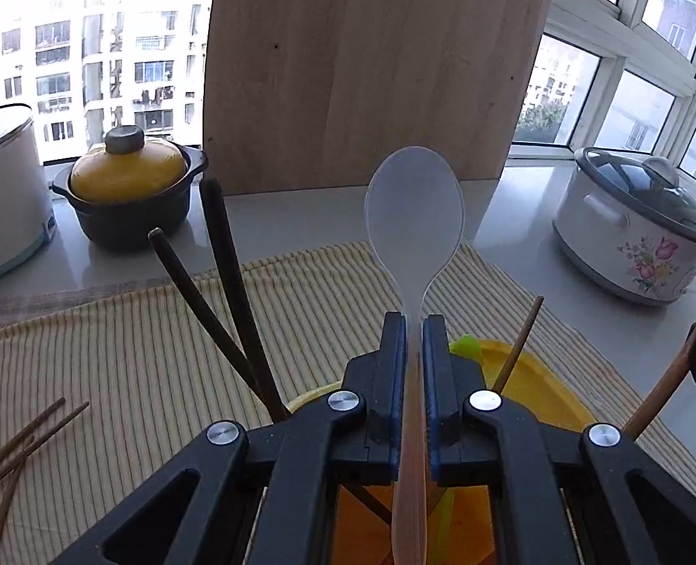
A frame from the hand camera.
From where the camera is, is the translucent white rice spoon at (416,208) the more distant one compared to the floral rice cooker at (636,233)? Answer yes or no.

no

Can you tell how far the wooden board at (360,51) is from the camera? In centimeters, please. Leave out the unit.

45.2

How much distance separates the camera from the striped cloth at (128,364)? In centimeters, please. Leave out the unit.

29.5

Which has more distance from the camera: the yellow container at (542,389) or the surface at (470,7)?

surface at (470,7)

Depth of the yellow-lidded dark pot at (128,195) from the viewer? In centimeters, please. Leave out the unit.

35.2

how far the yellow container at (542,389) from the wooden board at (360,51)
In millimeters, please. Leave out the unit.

466

